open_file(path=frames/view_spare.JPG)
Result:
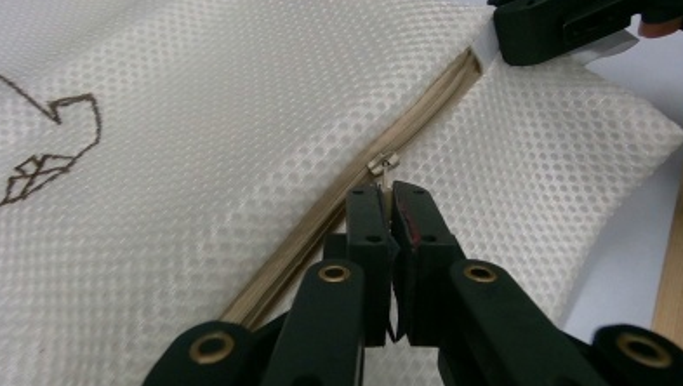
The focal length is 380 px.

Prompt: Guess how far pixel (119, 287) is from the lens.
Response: Approx. 101 mm.

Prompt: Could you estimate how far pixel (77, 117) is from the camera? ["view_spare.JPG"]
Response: Approx. 154 mm.

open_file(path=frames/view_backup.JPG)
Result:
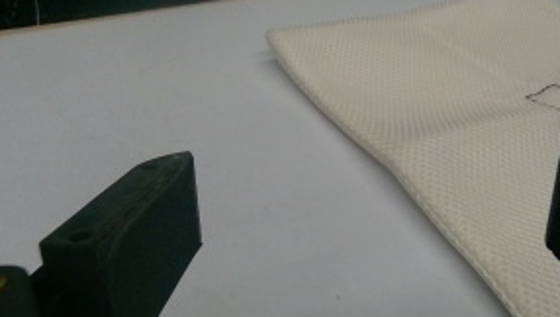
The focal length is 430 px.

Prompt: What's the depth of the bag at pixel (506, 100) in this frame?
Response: Approx. 282 mm.

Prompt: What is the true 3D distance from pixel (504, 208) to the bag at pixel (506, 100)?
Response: Approx. 104 mm.

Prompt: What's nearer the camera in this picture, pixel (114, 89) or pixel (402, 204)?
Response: Pixel (402, 204).

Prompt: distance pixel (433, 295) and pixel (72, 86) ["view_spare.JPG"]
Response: Approx. 171 mm.

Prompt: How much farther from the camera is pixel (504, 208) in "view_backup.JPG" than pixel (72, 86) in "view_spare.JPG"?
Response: 54 mm.

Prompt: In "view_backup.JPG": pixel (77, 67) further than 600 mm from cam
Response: Nope.

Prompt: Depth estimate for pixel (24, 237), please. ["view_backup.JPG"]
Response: Approx. 227 mm.

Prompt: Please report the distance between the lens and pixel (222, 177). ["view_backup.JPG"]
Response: Approx. 248 mm.

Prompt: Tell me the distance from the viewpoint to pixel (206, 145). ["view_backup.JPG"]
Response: Approx. 269 mm.

